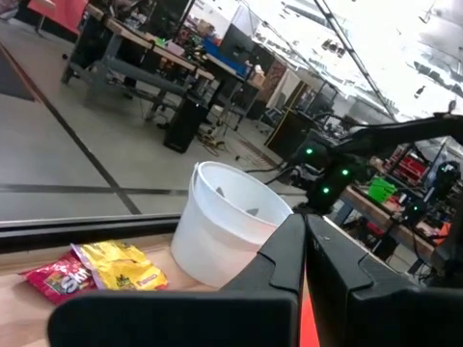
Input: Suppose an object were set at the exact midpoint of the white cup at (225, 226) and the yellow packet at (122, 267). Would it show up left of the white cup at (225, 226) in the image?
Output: yes
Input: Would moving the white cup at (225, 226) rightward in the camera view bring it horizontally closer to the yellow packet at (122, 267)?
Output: no
